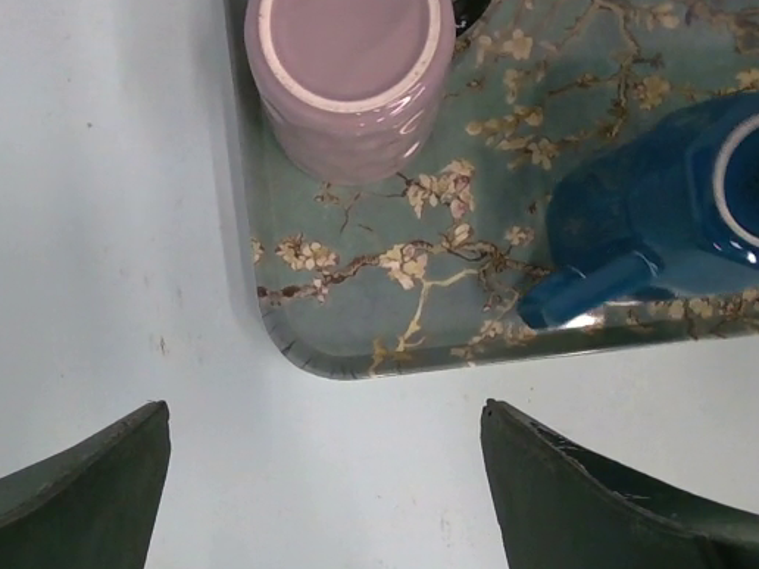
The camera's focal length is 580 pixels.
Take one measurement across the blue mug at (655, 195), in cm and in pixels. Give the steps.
Real size ≈ 6.6 cm
Edges: (644, 135), (674, 296)
Apparent size = √((674 - 644)² + (296 - 135)²) = 164 px
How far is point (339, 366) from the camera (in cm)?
30.7
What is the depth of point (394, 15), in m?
0.221
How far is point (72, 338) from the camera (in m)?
0.321
